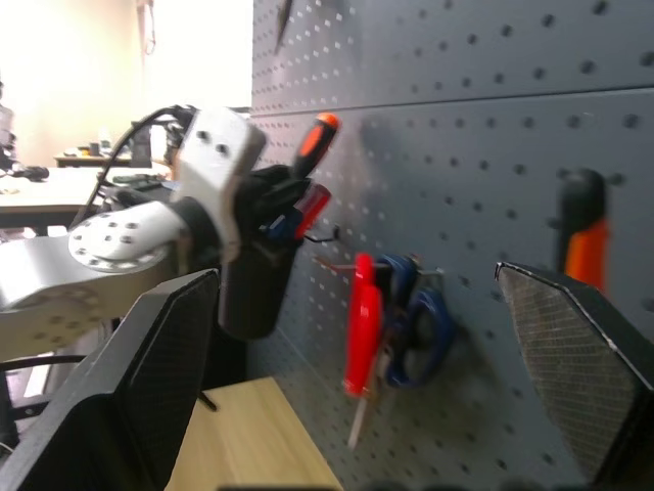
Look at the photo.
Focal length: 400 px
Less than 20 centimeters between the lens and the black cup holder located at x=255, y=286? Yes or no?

No

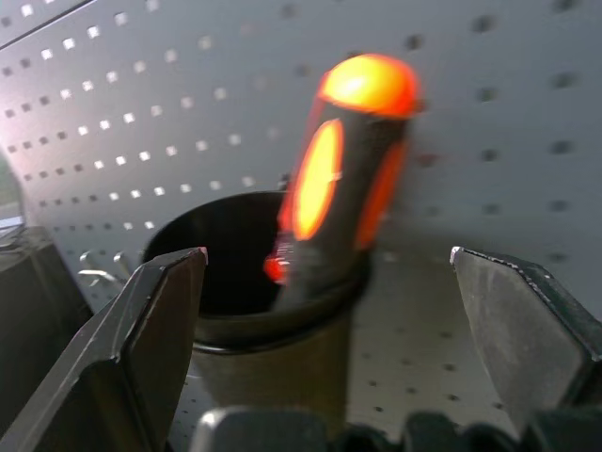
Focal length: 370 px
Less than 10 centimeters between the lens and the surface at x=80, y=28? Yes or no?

No

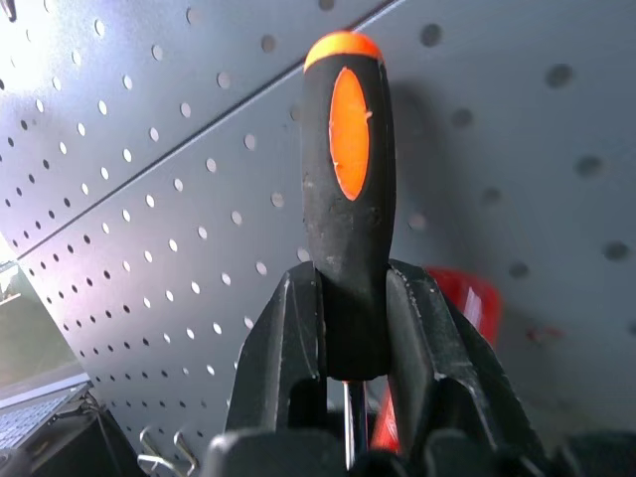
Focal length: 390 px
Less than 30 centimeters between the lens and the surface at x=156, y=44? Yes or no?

Yes

